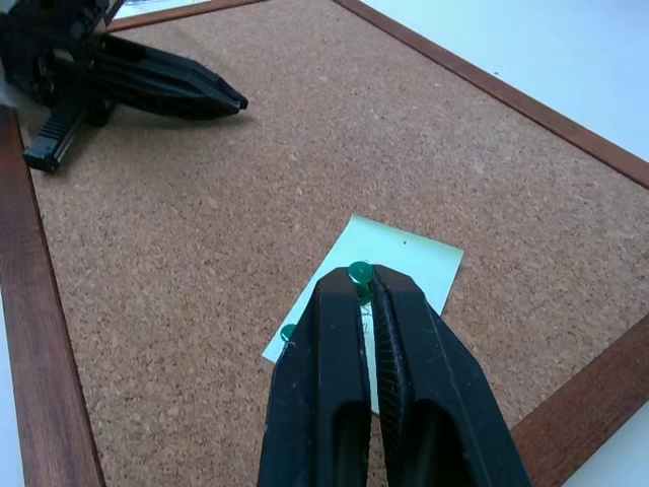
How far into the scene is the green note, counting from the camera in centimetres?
About 16.8 centimetres.
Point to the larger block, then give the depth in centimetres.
I can't see the larger block here.
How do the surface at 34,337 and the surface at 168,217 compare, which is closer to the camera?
That's the surface at 34,337.
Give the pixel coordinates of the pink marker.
There isn't a pink marker in this view.
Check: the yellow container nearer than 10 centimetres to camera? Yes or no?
I can't find the yellow container in this picture.
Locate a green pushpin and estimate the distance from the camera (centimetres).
360,272, 9.7 centimetres
